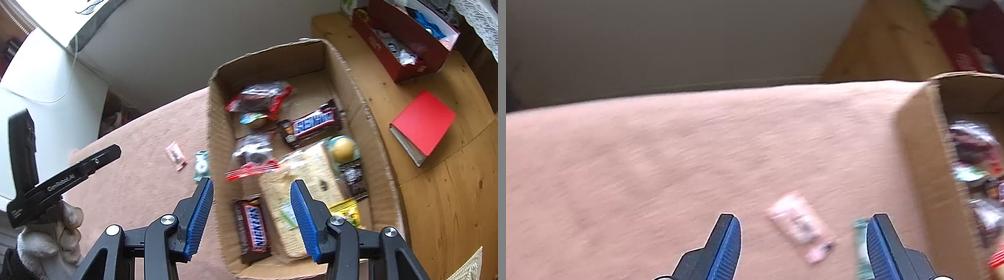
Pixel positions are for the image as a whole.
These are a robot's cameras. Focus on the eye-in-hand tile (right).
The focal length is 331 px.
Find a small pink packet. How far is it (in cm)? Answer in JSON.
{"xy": [800, 228], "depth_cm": 22.5}
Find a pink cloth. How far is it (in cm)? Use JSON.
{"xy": [595, 199], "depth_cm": 18.8}
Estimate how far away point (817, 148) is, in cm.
25.6
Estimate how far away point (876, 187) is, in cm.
25.9
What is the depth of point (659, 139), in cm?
22.0
